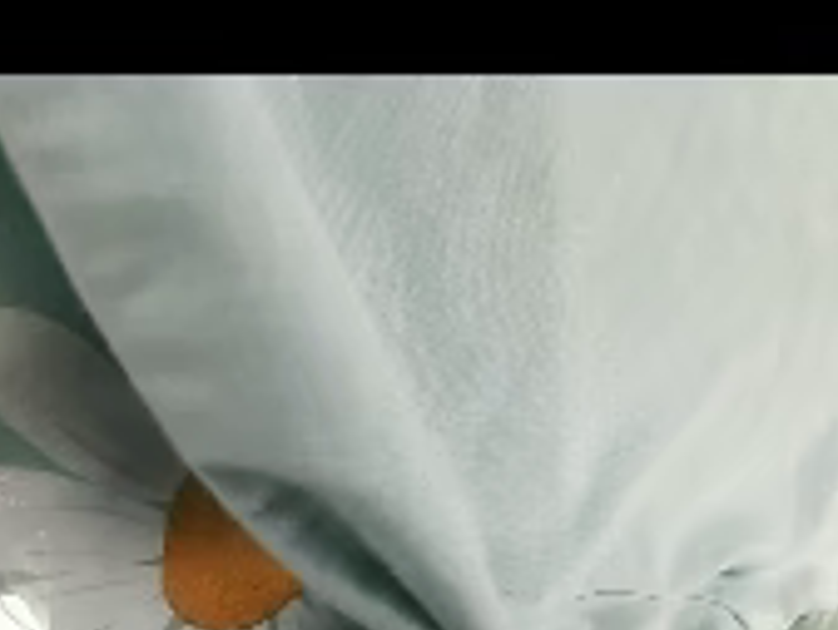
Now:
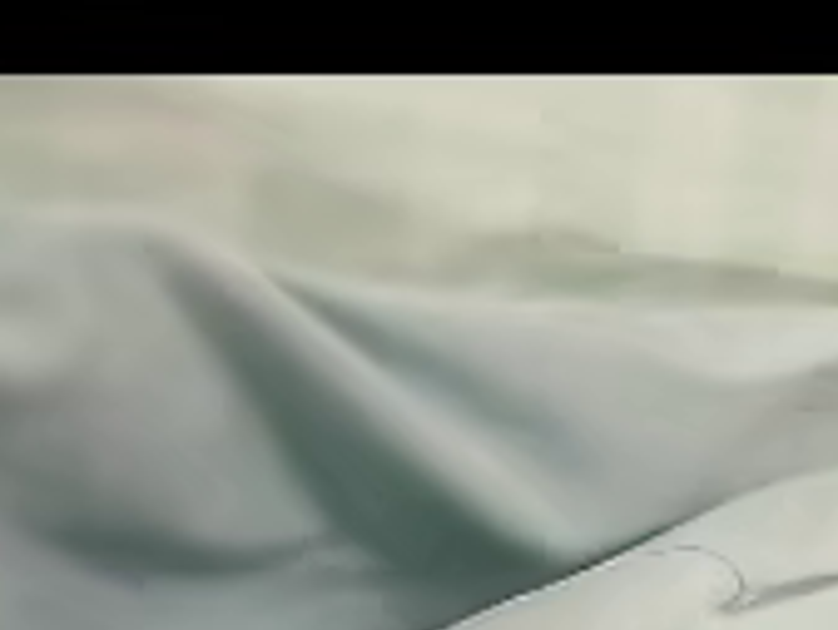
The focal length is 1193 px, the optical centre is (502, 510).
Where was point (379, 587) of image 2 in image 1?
out of view
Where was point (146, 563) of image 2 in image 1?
out of view
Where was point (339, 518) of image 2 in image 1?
out of view
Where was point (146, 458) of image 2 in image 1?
out of view
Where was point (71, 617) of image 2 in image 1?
out of view
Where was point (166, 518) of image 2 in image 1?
out of view
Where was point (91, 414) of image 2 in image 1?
out of view
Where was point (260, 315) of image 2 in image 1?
out of view
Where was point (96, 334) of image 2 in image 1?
out of view
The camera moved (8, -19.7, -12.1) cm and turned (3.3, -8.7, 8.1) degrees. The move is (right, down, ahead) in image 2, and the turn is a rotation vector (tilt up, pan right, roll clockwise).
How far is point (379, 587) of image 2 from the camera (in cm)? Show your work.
Same point in image 1: out of view, so can't triangulate
Depth by eye: about 29.0 cm
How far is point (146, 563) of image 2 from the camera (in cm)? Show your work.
Same point in image 1: out of view, so can't triangulate
Depth by eye: about 24.2 cm
